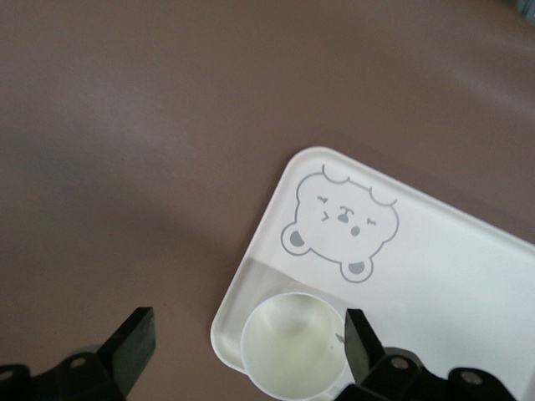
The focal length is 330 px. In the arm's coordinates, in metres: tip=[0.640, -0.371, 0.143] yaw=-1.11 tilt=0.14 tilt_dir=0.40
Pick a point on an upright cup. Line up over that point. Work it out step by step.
Upright cup: at (294, 342)
Spot straight below the gripper: (258, 277)
Gap right in the image ≈ 0.033 m
Gap up in the image ≈ -0.062 m
Image right, in the arm's axes = (cos(yaw), sin(yaw)) = (cos(-1.11), sin(-1.11)) = (0.445, -0.896)
Image up, in the arm's axes = (-sin(yaw), cos(yaw)) = (0.896, 0.445)
Move = gap right × image right + gap up × image up = 0.033 × (0.445, -0.896) + (-0.062) × (0.896, 0.445) = (-0.041, -0.057) m
New position = tip + move = (0.640, -0.371) + (-0.041, -0.057) = (0.599, -0.428) m
Distance to move = √((-0.041)² + (-0.057)²) = 0.070 m
Already lined up (within 0.02 m)? 0.070 ≥ 0.02, so no
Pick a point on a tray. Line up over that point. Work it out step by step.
Tray: at (468, 275)
Spot straight below the gripper: (258, 277)
Gap right in the image ≈ 0.201 m
Gap up in the image ≈ -0.003 m
Image right, in the arm's axes = (cos(yaw), sin(yaw)) = (cos(-1.11), sin(-1.11)) = (0.445, -0.896)
Image up, in the arm's axes = (-sin(yaw), cos(yaw)) = (0.896, 0.445)
Move = gap right × image right + gap up × image up = 0.201 × (0.445, -0.896) + (-0.003) × (0.896, 0.445) = (0.087, -0.181) m
New position = tip + move = (0.640, -0.371) + (0.087, -0.181) = (0.727, -0.552) m
Distance to move = √(0.087² + (-0.181)²) = 0.201 m
Already lined up (within 0.02 m)? 0.201 ≥ 0.02, so no
